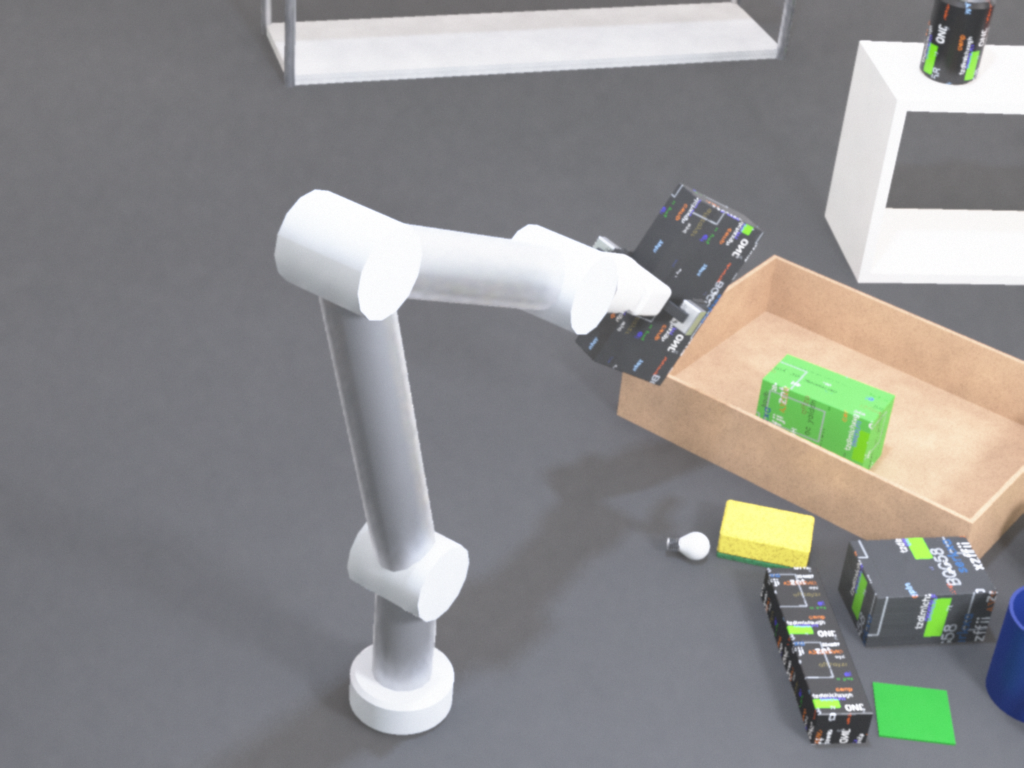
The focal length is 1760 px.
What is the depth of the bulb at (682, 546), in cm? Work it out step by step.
Real size ≈ 4.0 cm
Opposite edges: (666, 546), (708, 546)
Size in pixels = 708 - 666 = 42 px
Depth = focal length · real size / size in pixels = 1760 · 4.0 / 42 = 167.6 cm
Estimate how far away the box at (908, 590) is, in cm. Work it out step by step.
Real size ≈ 14.0 cm
Opposite edges: (840, 594), (994, 587)
Size in pixels = √((994 - 840)² + (594 - 587)²) = 154 px
Depth = focal length · real size / size in pixels = 1760 · 14.0 / 154 = 160.0 cm
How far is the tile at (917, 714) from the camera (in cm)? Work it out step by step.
Real size ≈ 6.4 cm
Opposite edges: (876, 709), (950, 718)
Size in pixels = √((950 - 876)² + (718 - 709)²) = 75 px
Depth = focal length · real size / size in pixels = 1760 · 6.4 / 75 = 150.2 cm
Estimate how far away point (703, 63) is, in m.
2.669
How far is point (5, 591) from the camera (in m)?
1.579
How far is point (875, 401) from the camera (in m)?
1.795
